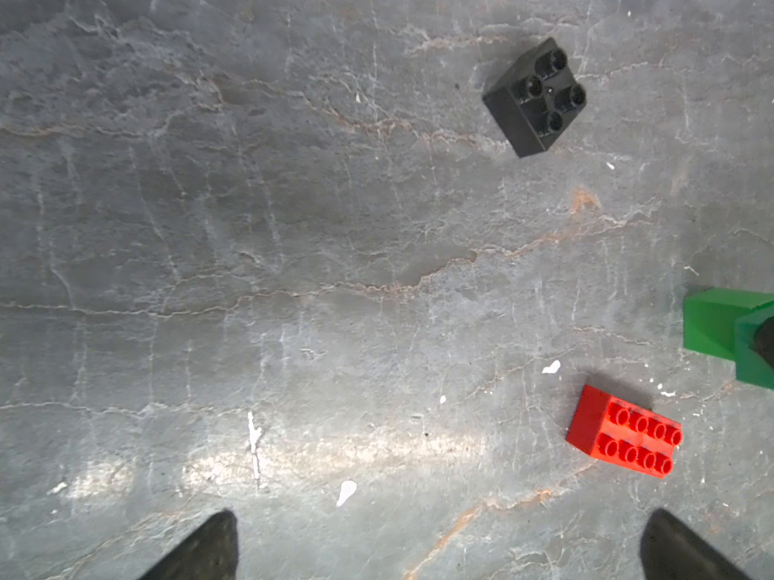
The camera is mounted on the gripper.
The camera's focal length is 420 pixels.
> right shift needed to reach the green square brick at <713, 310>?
Yes.
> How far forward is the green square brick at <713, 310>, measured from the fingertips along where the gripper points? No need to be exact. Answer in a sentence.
The axial distance from the jaws to the green square brick at <713, 310> is 15 cm.
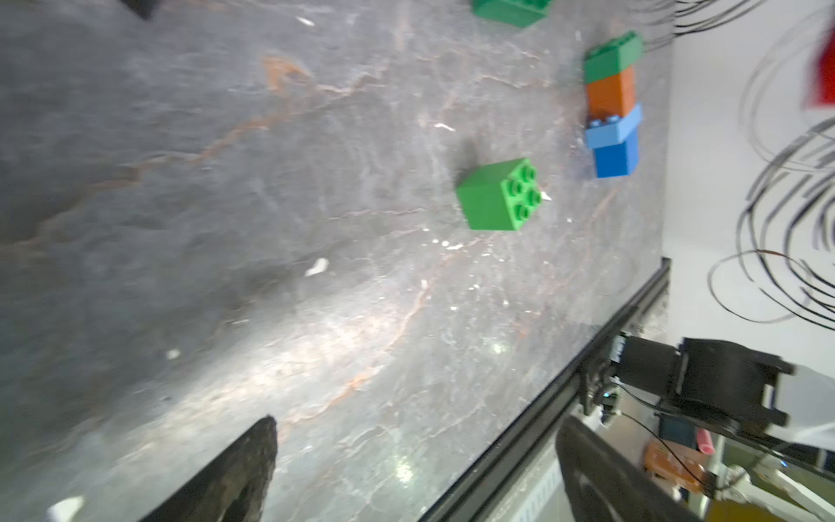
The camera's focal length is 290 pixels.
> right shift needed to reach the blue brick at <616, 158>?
Yes.
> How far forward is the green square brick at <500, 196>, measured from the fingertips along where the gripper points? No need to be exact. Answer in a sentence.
The axial distance from the jaws to the green square brick at <500, 196> is 11 cm.
